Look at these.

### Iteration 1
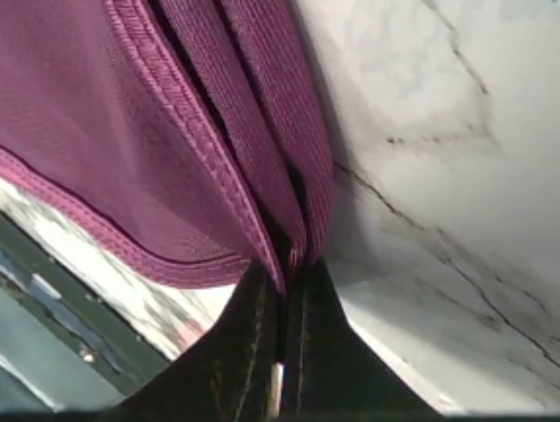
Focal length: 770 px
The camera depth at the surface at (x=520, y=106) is 8 centimeters.

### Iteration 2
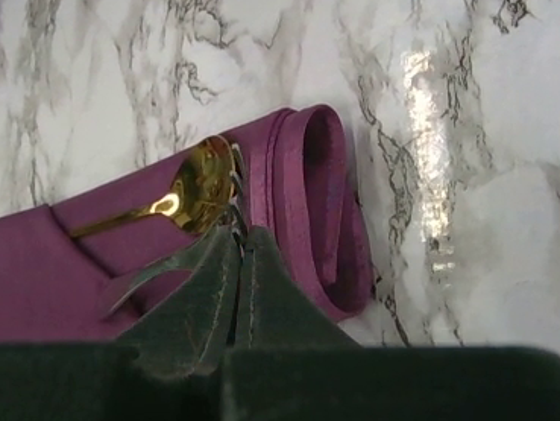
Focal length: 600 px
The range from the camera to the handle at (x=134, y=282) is 27 centimeters.
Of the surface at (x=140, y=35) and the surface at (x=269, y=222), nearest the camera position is the surface at (x=269, y=222).
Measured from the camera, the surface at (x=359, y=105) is 23 centimeters away.
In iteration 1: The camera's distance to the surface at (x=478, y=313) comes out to 12 centimeters.
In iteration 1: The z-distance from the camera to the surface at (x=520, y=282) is 11 centimeters.
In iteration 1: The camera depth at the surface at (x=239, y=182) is 11 centimeters.
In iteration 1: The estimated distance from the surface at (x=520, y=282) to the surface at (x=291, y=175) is 4 centimeters.
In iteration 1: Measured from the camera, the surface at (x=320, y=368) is 9 centimeters away.
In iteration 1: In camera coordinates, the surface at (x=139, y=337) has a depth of 31 centimeters.
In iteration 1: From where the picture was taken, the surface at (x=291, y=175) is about 12 centimeters away.
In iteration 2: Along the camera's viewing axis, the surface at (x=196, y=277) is 11 centimeters out.
